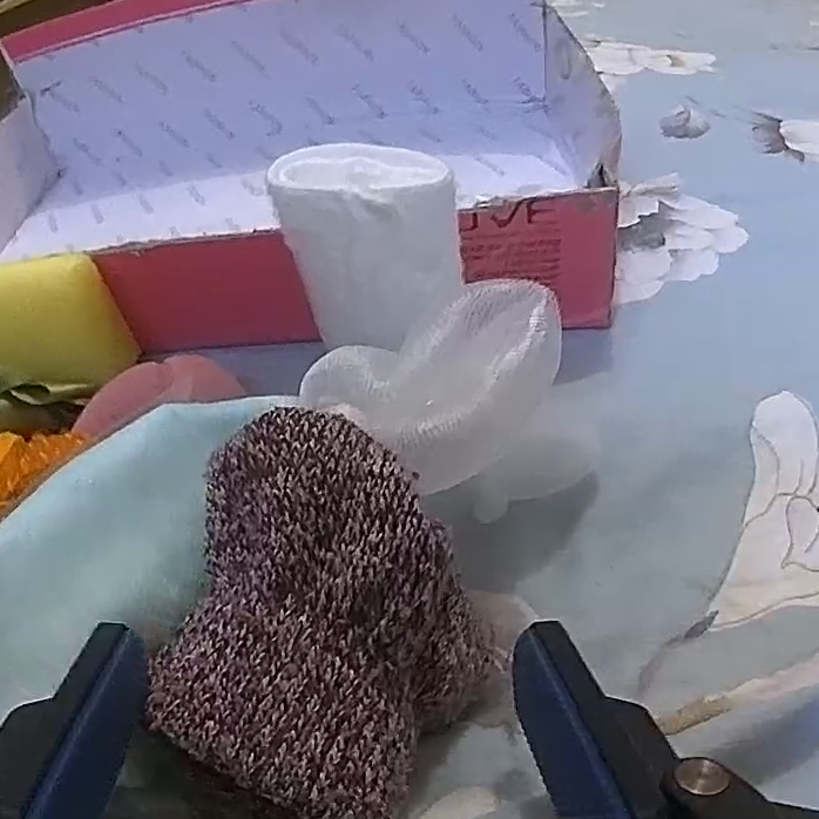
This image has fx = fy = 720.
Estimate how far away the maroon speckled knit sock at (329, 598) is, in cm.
11.6
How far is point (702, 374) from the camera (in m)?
0.194
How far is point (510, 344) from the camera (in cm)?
13.1
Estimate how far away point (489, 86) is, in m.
0.315
